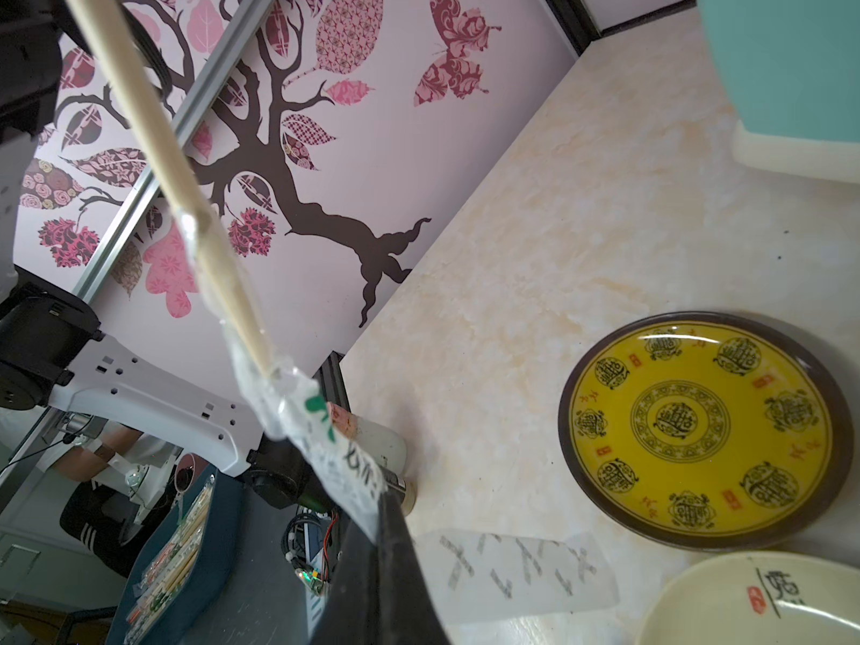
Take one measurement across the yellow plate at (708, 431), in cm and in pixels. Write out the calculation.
True size ≈ 14.2 cm
Edge pixels: (706, 313), (706, 549)
Size in the image = 549 − 313 = 236 px
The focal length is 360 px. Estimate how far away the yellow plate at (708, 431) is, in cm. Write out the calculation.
Distance = focal length × true size / size in the image = 360 × 14.2 / 236 = 21.7 cm
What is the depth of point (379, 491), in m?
0.090
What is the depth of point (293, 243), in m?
0.687
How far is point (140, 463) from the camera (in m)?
1.209
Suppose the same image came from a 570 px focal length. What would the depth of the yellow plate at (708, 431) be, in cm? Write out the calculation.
Distance = focal length × true size / size in the image = 570 × 14.2 / 236 = 34.3 cm
